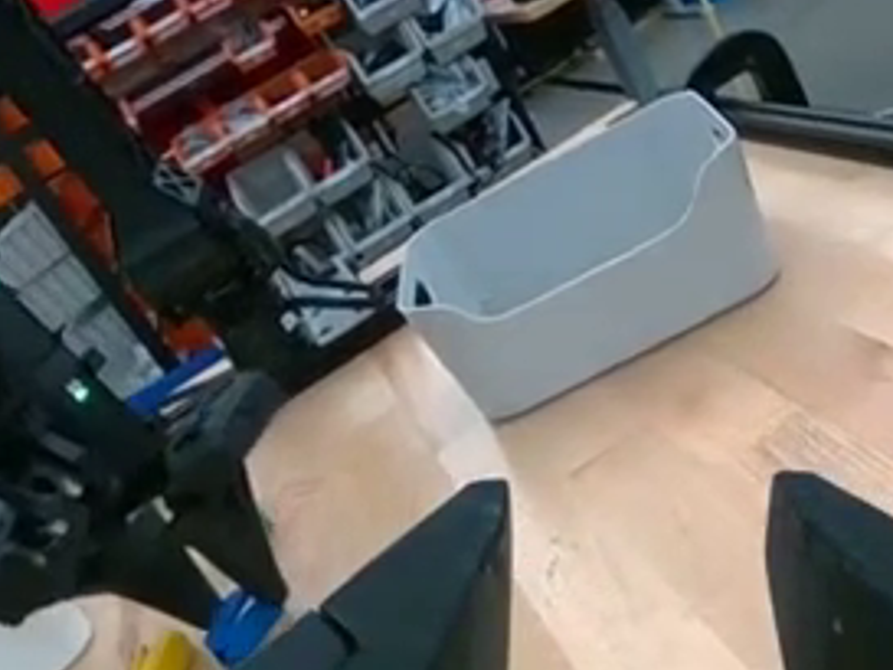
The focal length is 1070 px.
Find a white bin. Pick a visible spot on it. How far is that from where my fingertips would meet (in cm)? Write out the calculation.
Where the fingertips would meet: pixel (638, 518), depth ~ 10.9 cm
White bin: pixel (547, 315), depth ~ 53.7 cm
Forward = object depth - fingertip depth = 53.7 - 10.9 = 42.8 cm
Right of the fingertips ~ -0.4 cm
Down from the fingertips ~ -3.0 cm
Straight-line distance = sqrt(forward**2 + right**2 + down**2) = sqrt(42.8**2 + (-0.4)**2 + (-3.0)**2) = 42.9 cm
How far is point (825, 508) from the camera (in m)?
0.095
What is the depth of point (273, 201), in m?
2.355
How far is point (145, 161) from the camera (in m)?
0.670
